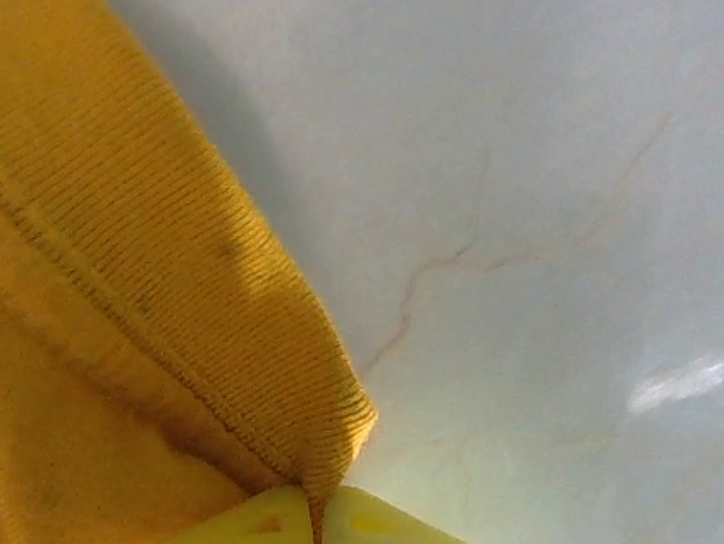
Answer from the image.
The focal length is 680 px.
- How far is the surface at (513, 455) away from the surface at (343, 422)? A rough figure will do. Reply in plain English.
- It's about 1 inch.
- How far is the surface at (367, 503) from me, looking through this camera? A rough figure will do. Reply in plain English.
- It's roughly 3 inches from the lens.
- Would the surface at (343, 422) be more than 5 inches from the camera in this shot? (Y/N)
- N.
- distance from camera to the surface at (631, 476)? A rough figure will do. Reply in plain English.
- It's 4 inches away.
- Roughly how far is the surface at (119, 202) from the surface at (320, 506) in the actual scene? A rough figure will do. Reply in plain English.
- Around 2 inches.
